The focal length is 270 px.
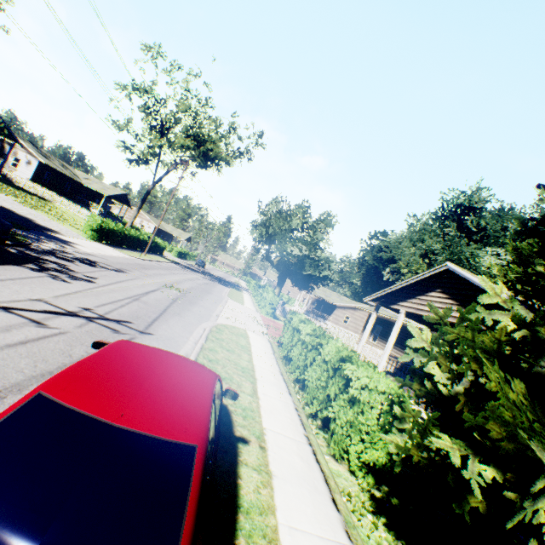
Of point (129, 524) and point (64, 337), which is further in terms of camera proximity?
point (64, 337)

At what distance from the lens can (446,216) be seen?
200 ft

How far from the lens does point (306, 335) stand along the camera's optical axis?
35.2 ft

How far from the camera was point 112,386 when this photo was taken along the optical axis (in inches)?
91.6

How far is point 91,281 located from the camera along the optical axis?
11414 millimetres

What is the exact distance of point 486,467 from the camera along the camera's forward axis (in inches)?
111

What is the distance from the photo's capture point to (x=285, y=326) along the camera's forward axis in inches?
591

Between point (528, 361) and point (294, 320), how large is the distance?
10109 mm

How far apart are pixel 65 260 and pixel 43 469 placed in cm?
1421

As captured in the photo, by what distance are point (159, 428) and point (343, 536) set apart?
12.0 feet

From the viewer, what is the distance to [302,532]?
3658 millimetres

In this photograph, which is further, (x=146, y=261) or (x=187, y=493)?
(x=146, y=261)

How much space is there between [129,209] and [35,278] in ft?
212

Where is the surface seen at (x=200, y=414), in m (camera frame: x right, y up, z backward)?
(-0.66, -1.31, -2.51)

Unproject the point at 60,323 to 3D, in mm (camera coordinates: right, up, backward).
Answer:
(-5163, -1236, -6648)

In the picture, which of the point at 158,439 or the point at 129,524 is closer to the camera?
the point at 129,524

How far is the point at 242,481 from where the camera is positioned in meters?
4.07

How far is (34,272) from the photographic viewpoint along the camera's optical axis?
9438mm

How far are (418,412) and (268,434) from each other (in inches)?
131

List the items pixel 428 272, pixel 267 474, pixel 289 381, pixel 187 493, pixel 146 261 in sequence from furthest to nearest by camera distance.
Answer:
pixel 146 261 > pixel 428 272 > pixel 289 381 > pixel 267 474 > pixel 187 493

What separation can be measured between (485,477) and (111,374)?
3.78 meters

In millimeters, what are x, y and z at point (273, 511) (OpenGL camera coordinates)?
(18, -3316, -3783)

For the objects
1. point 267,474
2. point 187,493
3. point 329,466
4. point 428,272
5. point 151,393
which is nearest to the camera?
point 187,493
